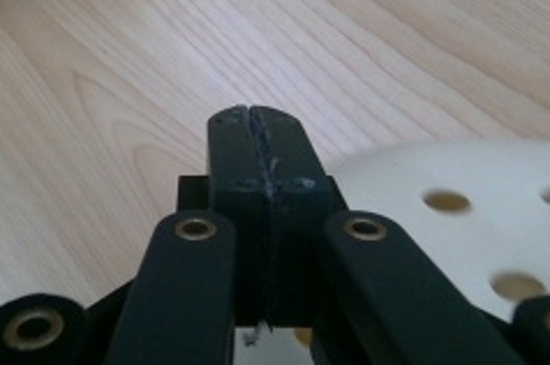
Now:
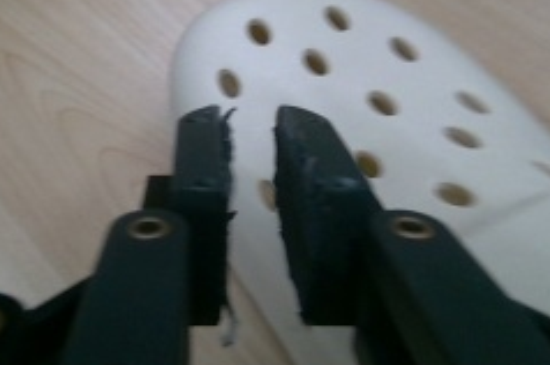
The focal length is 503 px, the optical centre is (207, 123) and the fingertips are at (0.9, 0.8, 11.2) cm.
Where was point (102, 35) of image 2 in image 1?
[186, 61]
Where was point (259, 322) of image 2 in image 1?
out of view
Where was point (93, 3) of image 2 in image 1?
[175, 21]
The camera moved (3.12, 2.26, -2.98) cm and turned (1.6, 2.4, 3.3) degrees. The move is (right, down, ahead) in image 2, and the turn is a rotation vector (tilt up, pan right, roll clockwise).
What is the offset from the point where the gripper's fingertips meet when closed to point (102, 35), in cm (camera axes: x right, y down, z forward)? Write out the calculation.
Same point in image 1: (186, 61)
Lens distortion: small
Corrected for the turn = (186, 61) rotated by (-1.6, -2.4, -3.3) degrees = (162, 77)
Parallax in x = 162 − 102 = 60 px
Pixels from centre = 162 − 207 = -45 px
Depth = (focal length × move right − pixels from centre × move ahead) ÷ parallax = (503 × 3.12 − (-45) × (-2.98)) ÷ 60 = (1569.36 − 134.1) ÷ 60 = 1435.26 ÷ 60 = 23.9 cm
Right of the camera = (x − centre x) × depth ÷ focal length = (102 − 207) × 23.9 ÷ 503 = -5.0 cm
Down from the camera = (y − centre y) × depth ÷ focal length = (35 − 123) × 23.9 ÷ 503 = -4.2 cm
From the fingertips = (right, down, depth) − fingertips = (-5.0, -4.2, 23.9) − (0.9, 0.8, 11.2) = (-5.9, -5.0, 12.7) cm
Is that point where the fingertips would close? no
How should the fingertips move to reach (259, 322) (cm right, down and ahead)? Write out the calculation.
Same point in image 1: out of view, so can't triangulate
Estimated depth ≈ 18.0 cm
Right of the camera = (x − centre x) × depth ÷ focal length = (259 − 207) × 18.0 ÷ 503 = 1.9 cm
Down from the camera = (y − centre y) × depth ÷ focal length = (322 − 123) × 18.0 ÷ 503 = 7.1 cm
From the fingertips = (right, down, depth) − fingertips = (1.9, 7.1, 18.0) − (0.9, 0.8, 11.2) = (1.0, 6.3, 6.8) cm
Is that point where the fingertips would close? no
